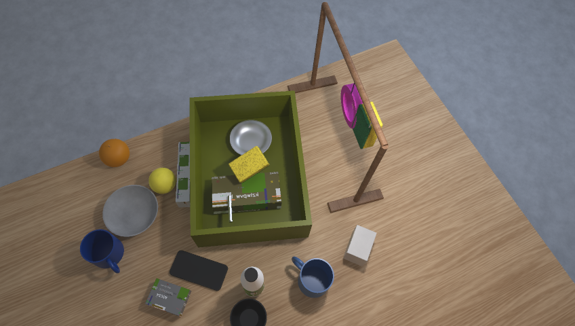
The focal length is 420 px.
The depth of the mug at <314, 276> is 1.11 m.
From the lens, the surface at <165, 119> is about 2.22 m away.
A straight line from the ball at <162, 180> to the phone at <199, 270> would be 0.26 m long.
The nearer to the camera, of the ball at <162, 180> and the surface at <308, 84>, is the ball at <162, 180>.
